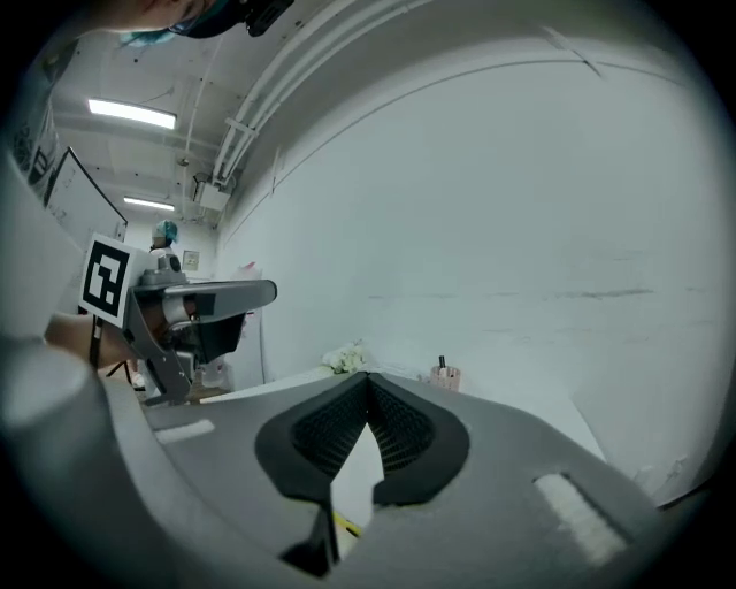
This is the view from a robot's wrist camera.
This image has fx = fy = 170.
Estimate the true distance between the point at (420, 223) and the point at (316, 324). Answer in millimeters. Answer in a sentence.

The distance of the point at (420, 223) from the point at (316, 324) is about 715 millimeters.

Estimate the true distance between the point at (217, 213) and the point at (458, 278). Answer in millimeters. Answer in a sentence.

The distance of the point at (217, 213) from the point at (458, 278) is about 5383 millimeters.

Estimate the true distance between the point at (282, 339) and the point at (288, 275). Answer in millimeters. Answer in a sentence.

The distance of the point at (282, 339) from the point at (288, 275) is about 471 millimeters.

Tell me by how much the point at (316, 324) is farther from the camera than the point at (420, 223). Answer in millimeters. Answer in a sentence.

The offset in depth of the point at (316, 324) relative to the point at (420, 223) is 328 millimeters.

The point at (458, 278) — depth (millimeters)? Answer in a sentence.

Measured from the camera, the point at (458, 278) is 507 millimeters away.

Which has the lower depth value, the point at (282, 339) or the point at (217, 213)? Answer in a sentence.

Measured from the camera, the closer of the point at (282, 339) and the point at (217, 213) is the point at (282, 339).

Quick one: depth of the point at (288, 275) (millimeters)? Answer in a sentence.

The distance from the camera to the point at (288, 275) comes out to 1127 millimeters.

